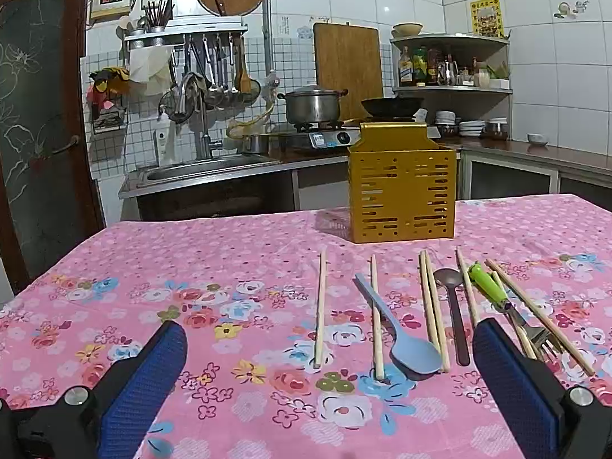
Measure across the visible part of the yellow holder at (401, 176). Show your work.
Physical span ≈ 15.4 cm
Edge pixels: (348, 182), (456, 182)
Apparent span = 456 − 348 = 108 px
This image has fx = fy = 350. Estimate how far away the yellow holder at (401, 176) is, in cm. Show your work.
Depth = focal length × physical span ÷ apparent span = 350 × 15.4 ÷ 108 = 49.9 cm
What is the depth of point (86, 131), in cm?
129.2
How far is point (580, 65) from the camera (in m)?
1.357
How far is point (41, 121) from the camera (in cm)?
116.9
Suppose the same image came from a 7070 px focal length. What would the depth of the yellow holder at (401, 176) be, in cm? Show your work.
Depth = focal length × physical span ÷ apparent span = 7070 × 15.4 ÷ 108 = 1008.1 cm
